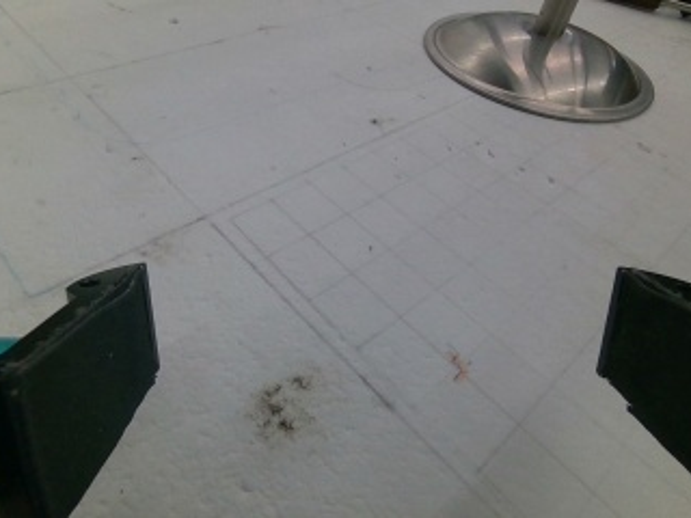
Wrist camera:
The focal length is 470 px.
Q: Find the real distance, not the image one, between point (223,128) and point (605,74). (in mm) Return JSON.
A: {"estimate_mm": 247}
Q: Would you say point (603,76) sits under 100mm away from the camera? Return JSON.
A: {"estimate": false}
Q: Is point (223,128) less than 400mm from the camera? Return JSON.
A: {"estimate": true}
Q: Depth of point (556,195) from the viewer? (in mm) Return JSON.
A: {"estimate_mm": 223}
